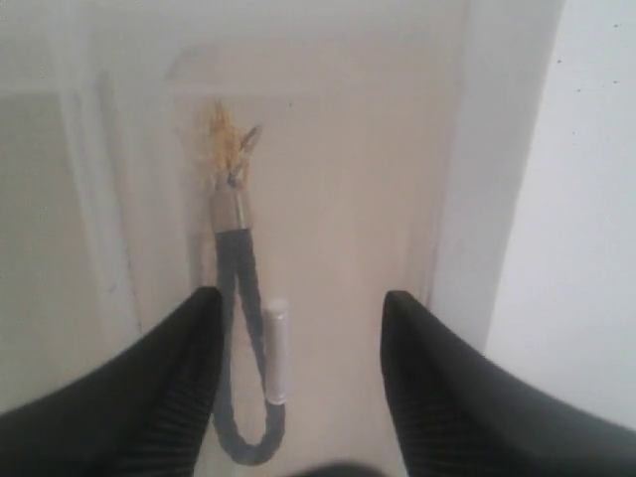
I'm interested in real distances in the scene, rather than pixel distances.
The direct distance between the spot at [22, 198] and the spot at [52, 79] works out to 3 cm.
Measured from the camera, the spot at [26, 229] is 13 cm away.
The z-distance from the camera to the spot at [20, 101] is 11 cm.
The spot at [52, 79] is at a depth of 11 cm.
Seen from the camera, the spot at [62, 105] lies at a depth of 12 cm.
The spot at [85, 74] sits 12 cm from the camera.
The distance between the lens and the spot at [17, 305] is 13 cm.
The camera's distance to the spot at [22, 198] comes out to 12 cm.
